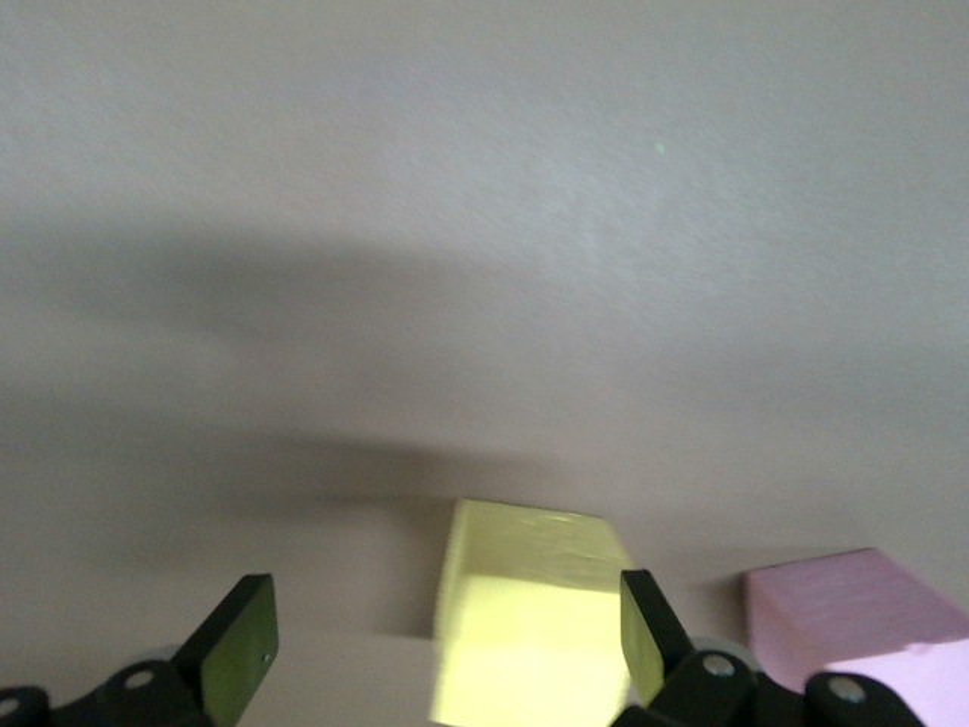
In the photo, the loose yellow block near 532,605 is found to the right of the gripper.
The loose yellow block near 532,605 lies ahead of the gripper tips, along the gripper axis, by two centimetres.
